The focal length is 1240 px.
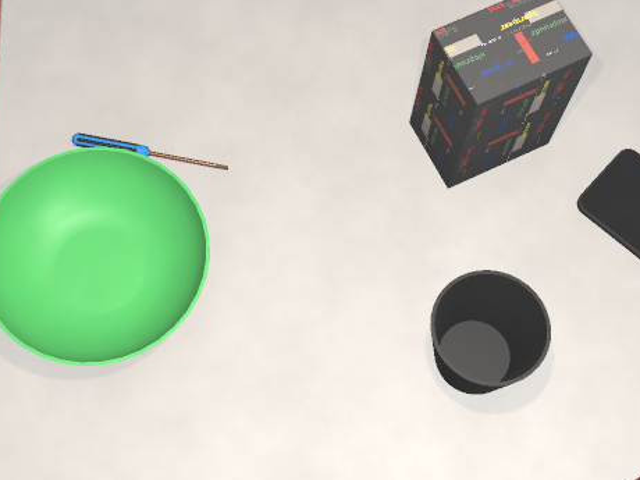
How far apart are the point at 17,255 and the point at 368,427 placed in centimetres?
31.8

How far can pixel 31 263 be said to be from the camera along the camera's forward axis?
1.02 metres

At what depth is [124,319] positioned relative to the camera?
1.01 meters

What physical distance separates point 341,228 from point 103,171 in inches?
8.11

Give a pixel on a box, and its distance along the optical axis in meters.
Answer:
(497,84), 0.924 meters

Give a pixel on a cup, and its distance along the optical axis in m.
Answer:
(489, 331), 1.018 m

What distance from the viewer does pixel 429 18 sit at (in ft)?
3.69

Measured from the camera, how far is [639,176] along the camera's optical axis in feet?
3.51

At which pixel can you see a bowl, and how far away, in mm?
(93,256), 1026 mm

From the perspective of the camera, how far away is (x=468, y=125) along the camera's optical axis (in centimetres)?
95.5

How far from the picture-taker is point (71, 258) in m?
1.02

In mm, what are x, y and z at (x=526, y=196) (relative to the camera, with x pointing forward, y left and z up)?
(1067, -176, 37)

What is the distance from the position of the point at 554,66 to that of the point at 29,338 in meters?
0.46

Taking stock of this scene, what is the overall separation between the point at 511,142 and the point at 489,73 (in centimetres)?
12.0

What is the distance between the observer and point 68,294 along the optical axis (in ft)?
3.32

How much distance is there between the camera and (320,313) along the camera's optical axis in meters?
1.02

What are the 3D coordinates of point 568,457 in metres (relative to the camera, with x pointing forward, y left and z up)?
(0.989, -0.193, -0.169)
